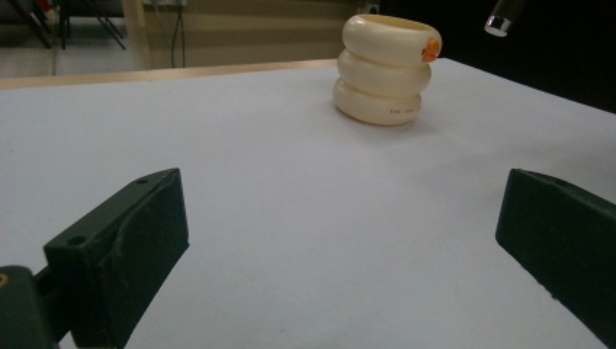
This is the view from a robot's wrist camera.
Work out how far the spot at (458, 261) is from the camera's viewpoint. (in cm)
Roughly 19.4 cm from the viewpoint.
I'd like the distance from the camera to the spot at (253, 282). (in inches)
Around 6.5 in.
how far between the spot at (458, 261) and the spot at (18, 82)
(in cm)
Roughly 49.8 cm in a straight line.
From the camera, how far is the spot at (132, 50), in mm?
Depth: 1660 mm.
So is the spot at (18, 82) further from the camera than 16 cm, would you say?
Yes
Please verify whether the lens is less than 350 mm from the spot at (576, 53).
No
